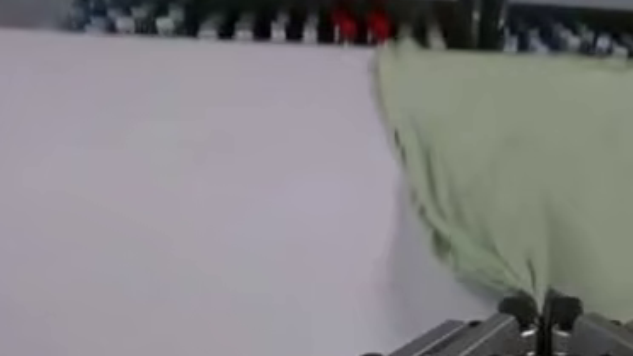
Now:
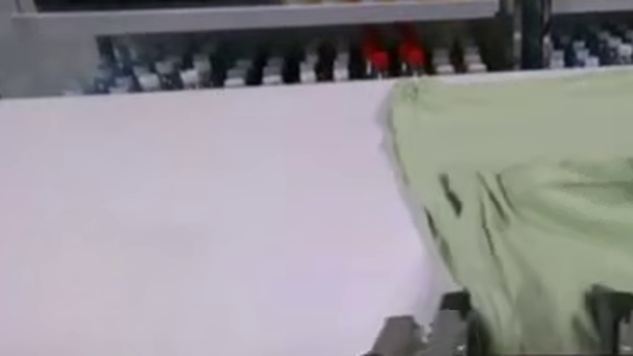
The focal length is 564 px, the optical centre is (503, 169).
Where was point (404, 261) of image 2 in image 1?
[362, 174]
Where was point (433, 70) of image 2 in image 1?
[397, 42]
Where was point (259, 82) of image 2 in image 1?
[231, 36]
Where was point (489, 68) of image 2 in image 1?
[449, 46]
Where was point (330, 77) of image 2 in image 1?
[300, 38]
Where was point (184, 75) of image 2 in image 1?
[159, 22]
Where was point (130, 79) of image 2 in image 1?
[104, 19]
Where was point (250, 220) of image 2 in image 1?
[252, 139]
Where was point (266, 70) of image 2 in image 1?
[238, 25]
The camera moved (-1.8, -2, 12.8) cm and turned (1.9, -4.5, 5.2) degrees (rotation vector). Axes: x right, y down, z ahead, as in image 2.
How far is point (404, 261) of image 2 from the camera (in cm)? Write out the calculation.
Same point in image 1: (362, 174)
Lens distortion: small
Without the rotation = (362, 174) rotated by (-1.9, 4.5, -5.2) degrees = (410, 203)
Shift in y = 203 - 261 = -58 px
Pixels from centre = 203 - 169 = 34 px
Depth = (focal length * move down - pixels from centre * move ahead) / shift = (564 * (-2) - 34 * 12.8) / (-58) = (-1128 - 435.2) / (-58) = -1563.2 / (-58) = 27.0 cm
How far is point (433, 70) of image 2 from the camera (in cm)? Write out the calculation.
Same point in image 1: (397, 42)
Lens distortion: small
Without the rotation = (397, 42) rotated by (-1.9, 4.5, -5.2) degrees = (433, 71)
Shift in y = 71 - 70 = 1 px, too small to triangulate
Depth: about 126.2 cm
